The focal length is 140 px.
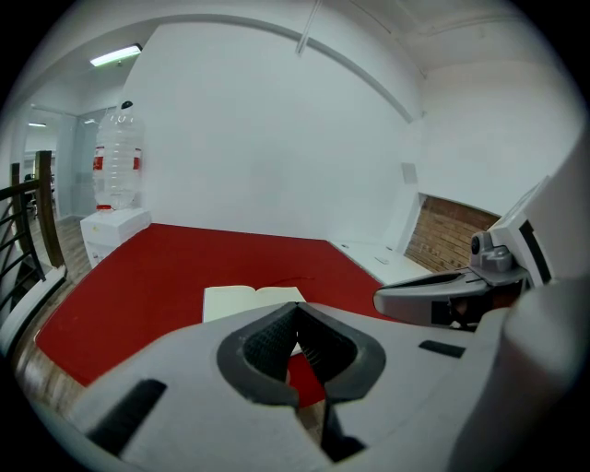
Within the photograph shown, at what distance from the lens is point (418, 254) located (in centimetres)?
124.5

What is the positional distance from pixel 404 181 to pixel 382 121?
0.68 meters

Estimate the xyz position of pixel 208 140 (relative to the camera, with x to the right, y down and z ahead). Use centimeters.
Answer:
(-46.0, -50.5, 58.4)

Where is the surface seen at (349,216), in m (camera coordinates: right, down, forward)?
(0.454, -0.160, 1.106)

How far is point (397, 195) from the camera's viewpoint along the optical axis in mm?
1261

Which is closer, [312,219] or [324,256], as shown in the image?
[324,256]

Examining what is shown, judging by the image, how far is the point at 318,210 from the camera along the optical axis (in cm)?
97.9

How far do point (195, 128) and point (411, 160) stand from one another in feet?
6.03

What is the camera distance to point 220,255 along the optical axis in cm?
54.2

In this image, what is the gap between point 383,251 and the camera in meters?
1.24

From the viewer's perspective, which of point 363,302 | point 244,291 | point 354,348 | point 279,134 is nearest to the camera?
point 354,348

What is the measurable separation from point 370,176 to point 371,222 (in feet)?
1.42

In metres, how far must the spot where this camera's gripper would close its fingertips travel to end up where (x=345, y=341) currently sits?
0.06

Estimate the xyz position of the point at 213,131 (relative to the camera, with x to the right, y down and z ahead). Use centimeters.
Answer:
(-43.5, -55.4, 57.3)

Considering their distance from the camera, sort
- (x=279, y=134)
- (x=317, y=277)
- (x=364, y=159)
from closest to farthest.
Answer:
(x=317, y=277)
(x=279, y=134)
(x=364, y=159)

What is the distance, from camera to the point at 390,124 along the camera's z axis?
926 mm

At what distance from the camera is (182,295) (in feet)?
1.01

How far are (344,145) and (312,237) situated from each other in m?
0.72

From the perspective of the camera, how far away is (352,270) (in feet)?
2.32

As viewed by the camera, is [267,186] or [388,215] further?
[388,215]

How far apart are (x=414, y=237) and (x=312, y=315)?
184.3 cm

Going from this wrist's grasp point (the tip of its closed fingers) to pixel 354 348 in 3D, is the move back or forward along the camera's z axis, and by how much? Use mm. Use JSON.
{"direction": "back", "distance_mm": 63}

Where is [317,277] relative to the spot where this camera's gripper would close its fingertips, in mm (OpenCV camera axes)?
(86, 128, 460)

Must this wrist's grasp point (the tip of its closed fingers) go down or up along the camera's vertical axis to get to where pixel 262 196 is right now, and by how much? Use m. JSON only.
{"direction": "up", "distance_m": 0.286}

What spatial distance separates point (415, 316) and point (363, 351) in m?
0.09

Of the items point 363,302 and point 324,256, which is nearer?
point 363,302

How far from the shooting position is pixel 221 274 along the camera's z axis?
44.1cm
